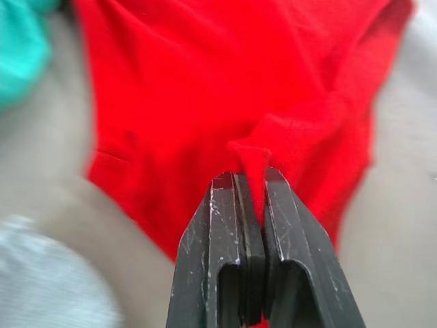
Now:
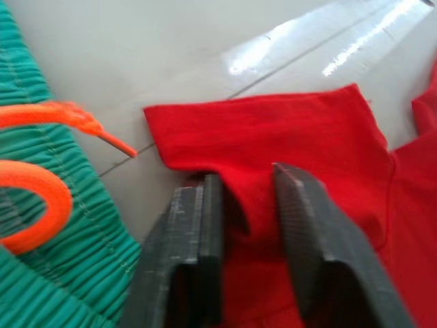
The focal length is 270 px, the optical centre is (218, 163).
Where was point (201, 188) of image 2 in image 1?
on the gripper
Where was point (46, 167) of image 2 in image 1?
out of view
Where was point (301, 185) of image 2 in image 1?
moved
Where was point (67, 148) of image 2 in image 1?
out of view
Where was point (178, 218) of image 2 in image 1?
on the gripper
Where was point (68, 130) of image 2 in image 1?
out of view
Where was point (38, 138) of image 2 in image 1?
out of view
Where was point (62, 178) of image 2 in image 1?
out of view
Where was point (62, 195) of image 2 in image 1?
out of view
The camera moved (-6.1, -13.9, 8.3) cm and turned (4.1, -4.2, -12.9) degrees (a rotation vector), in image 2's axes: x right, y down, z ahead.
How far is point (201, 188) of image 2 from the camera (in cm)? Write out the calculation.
In image 1: it moves with the camera, so can't triangulate
Depth by eye ≈ 7.4 cm
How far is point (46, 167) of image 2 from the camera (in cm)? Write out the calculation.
In image 1: out of view, so can't triangulate
Depth by eye ≈ 7.7 cm
